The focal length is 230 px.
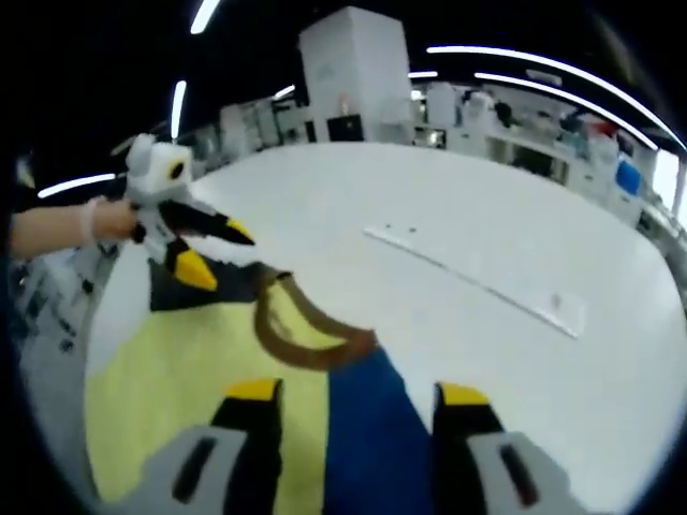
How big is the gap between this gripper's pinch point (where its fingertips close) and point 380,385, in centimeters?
2.4

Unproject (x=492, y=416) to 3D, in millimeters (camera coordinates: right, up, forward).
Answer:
(56, -57, 66)

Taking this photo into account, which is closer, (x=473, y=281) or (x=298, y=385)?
(x=298, y=385)

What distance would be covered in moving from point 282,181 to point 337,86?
8.028 ft

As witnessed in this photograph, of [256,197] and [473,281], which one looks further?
[256,197]

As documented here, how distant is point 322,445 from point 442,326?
13.1 centimetres

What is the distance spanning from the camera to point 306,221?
35.4cm

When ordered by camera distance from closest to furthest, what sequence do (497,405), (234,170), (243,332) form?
(497,405) < (243,332) < (234,170)

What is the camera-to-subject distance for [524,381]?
0.401 ft

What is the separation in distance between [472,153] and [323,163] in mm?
1660

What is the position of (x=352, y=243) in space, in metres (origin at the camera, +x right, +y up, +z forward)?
(-0.002, 0.044, 0.286)

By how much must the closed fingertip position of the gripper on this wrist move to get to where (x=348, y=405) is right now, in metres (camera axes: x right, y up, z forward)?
(-0.015, -0.030, 0.006)

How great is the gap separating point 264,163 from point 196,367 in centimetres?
105.0

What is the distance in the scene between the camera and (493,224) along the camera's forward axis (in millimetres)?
286

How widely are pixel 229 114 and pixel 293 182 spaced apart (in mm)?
5819

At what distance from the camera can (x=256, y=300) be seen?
0.22 metres

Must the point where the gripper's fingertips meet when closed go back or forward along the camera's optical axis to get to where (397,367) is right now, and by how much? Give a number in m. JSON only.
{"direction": "forward", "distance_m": 0.028}

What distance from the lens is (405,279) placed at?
225 mm

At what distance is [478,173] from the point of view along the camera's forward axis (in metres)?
0.48

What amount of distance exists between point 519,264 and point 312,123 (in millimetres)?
3365

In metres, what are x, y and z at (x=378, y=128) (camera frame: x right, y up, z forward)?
(0.285, 1.765, 2.232)

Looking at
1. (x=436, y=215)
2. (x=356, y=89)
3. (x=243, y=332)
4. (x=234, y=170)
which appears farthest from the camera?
(x=356, y=89)

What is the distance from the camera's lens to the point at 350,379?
0.486ft

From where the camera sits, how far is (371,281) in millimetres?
229

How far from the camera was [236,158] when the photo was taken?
4550mm

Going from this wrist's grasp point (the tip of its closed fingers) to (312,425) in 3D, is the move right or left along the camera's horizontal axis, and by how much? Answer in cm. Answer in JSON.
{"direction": "left", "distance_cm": 3.9}
